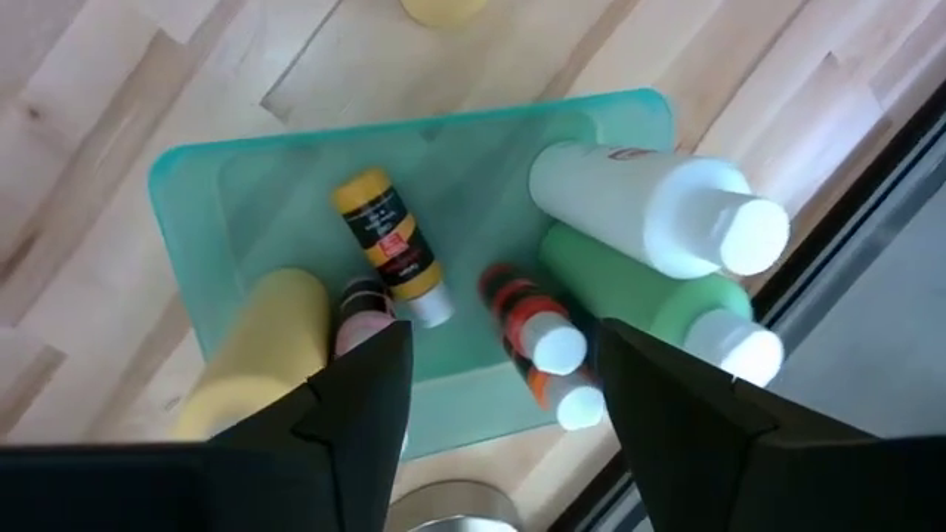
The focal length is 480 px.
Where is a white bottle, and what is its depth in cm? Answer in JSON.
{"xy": [649, 207], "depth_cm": 17.9}
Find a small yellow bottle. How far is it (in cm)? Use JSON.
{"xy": [393, 243], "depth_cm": 26.8}
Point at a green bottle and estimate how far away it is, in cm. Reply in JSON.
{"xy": [667, 302], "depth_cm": 19.8}
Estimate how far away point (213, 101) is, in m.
0.259
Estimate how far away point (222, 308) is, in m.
0.289
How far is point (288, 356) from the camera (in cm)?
18.6
